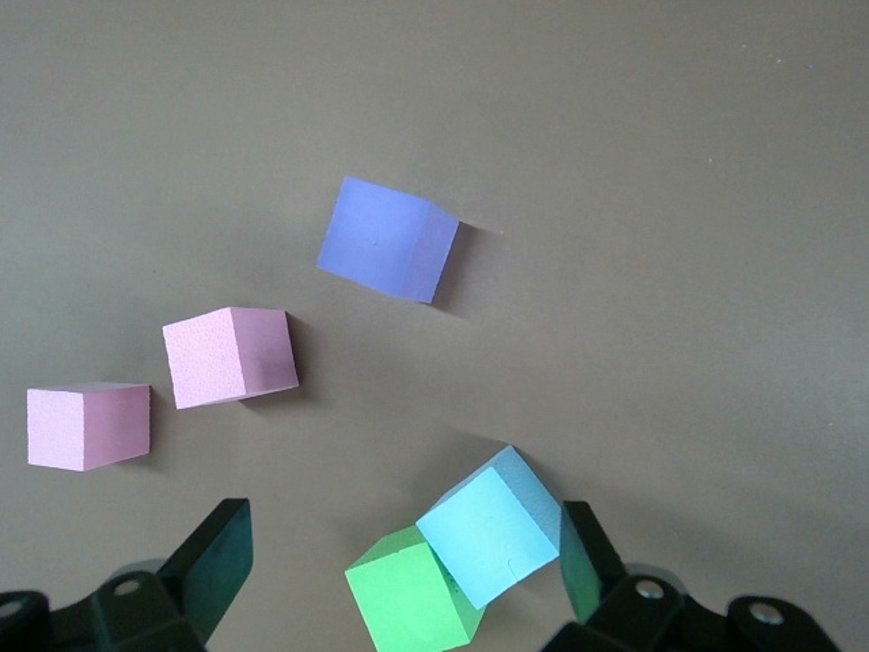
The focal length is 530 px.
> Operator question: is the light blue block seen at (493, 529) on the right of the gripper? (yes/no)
yes
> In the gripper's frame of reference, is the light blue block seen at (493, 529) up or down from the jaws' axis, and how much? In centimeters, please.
down: 5.9
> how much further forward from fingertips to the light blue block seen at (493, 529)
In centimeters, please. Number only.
12.5
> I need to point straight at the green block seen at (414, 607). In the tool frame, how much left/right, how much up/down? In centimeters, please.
left: 0.4; down: 11.3
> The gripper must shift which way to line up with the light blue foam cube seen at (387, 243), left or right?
left
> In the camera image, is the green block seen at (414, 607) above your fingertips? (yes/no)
no
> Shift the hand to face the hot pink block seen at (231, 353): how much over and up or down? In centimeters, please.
left: 12.7; up: 3.1
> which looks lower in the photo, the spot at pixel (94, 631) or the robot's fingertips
the spot at pixel (94, 631)
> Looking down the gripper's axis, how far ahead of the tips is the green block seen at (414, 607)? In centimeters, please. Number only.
13.6
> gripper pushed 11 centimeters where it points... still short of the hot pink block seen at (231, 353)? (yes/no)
yes
